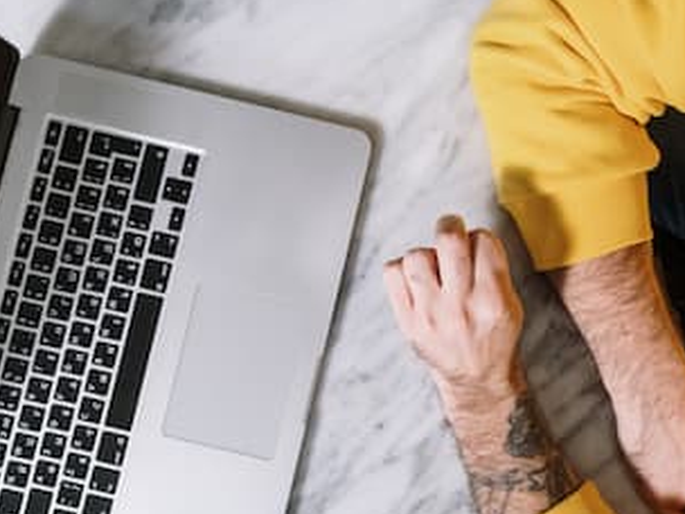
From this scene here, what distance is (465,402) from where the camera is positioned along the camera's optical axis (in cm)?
80

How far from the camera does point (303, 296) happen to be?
822 millimetres

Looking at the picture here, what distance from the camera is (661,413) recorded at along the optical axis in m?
0.83

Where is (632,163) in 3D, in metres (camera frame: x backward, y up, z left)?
(-0.83, 0.06, -0.20)

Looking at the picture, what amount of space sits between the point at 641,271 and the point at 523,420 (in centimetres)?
15

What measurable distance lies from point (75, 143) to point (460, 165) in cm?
26

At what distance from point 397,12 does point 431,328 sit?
22 centimetres

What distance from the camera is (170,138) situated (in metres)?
0.83

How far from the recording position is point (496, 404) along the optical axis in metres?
0.80

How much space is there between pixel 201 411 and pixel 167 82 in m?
0.23

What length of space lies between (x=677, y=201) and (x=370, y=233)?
34 cm

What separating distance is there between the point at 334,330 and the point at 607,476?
22 cm

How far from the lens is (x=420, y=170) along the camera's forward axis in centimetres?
84

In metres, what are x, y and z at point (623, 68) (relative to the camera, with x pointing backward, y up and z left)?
(-0.80, 0.13, -0.19)

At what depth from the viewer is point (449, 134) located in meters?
0.85

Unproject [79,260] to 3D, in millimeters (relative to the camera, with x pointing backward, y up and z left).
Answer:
(-833, -2, 177)

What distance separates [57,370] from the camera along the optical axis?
826 millimetres

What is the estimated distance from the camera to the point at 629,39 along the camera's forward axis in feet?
2.58
